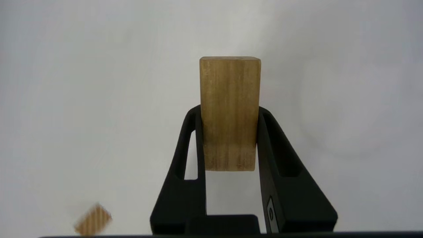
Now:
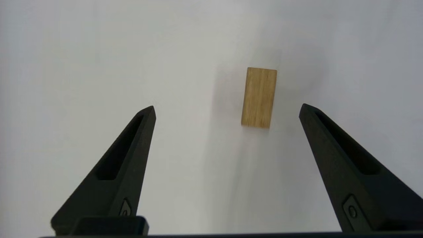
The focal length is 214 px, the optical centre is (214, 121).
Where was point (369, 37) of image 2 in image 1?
out of view
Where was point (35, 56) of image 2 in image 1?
out of view
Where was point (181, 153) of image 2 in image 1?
out of view
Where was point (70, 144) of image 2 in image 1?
out of view
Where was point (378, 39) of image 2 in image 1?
out of view
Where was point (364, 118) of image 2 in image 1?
out of view
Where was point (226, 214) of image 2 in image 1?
[345, 83]
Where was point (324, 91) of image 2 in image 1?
out of view
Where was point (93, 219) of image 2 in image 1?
on the gripper
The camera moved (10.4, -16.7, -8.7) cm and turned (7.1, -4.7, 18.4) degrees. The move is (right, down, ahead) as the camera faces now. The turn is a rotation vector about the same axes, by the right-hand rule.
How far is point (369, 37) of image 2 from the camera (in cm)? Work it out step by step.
Match in image 1: out of view, so can't triangulate
Depth by eye ≈ 21.3 cm
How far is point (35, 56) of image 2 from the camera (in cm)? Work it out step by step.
Match in image 1: out of view, so can't triangulate
Depth by eye ≈ 27.4 cm
